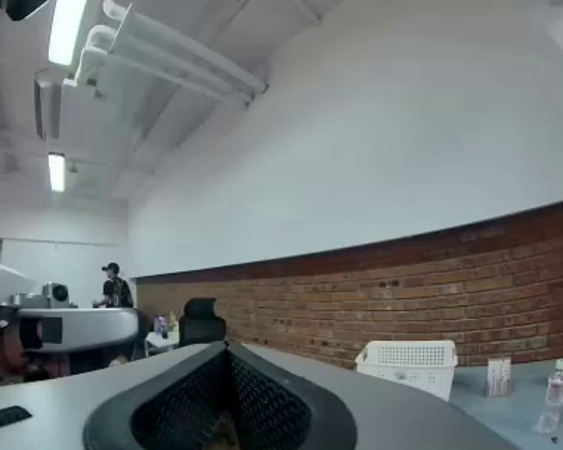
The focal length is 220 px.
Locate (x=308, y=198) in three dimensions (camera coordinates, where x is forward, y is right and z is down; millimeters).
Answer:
(1358, 161, -159)

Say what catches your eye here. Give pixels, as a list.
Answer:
- bottle (551,397)

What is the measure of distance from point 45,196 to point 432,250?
496.6cm

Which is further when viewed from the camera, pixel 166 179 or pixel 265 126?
pixel 166 179

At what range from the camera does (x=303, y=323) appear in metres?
1.43

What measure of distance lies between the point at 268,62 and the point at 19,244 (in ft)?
14.49

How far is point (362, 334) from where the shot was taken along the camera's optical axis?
119.4 centimetres

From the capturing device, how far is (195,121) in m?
2.22

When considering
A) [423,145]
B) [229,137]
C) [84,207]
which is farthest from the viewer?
[84,207]

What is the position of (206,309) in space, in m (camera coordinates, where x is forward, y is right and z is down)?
(1.563, -0.557, 0.652)

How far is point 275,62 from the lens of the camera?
161.1 cm

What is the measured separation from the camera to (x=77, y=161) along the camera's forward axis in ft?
7.15

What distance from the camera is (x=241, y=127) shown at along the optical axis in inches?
70.58

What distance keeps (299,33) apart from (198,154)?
4.836 ft

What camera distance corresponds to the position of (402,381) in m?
0.63

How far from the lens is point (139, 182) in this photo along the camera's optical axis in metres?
3.15

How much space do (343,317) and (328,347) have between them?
0.22m

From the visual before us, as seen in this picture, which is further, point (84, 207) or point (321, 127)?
point (84, 207)
